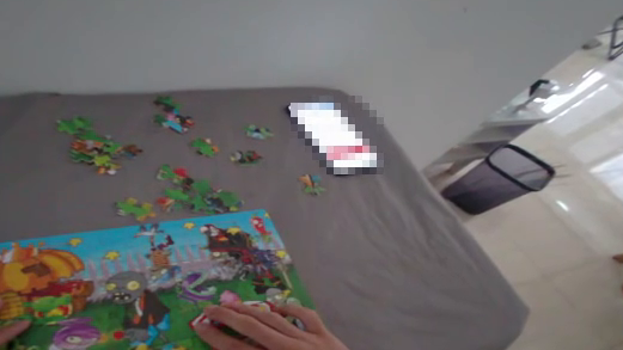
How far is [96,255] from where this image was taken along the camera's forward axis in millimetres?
314

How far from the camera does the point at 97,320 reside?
0.897 feet

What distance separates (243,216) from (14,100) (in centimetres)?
31.9

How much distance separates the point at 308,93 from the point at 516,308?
44.5 cm

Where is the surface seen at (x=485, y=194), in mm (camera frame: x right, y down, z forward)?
(591, 106, 1454)

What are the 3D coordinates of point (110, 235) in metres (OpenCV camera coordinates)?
(-0.192, 0.077, 0.334)

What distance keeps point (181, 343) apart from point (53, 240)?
6.65 inches

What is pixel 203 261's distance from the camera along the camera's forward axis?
1.143 feet

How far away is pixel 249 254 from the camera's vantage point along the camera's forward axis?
1.223ft

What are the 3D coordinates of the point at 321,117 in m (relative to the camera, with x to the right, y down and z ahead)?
(0.008, -0.105, 0.571)

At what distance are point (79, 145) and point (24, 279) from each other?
0.654ft

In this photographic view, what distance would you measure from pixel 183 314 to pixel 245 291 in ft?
0.210

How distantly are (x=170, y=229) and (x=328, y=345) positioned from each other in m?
0.203

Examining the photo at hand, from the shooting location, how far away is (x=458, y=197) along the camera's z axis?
59.43 inches

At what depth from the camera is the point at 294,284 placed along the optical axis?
14.47 inches

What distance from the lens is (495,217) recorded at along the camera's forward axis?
155.6 centimetres

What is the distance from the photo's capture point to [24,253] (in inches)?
11.42

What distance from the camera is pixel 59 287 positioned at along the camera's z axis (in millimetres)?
282
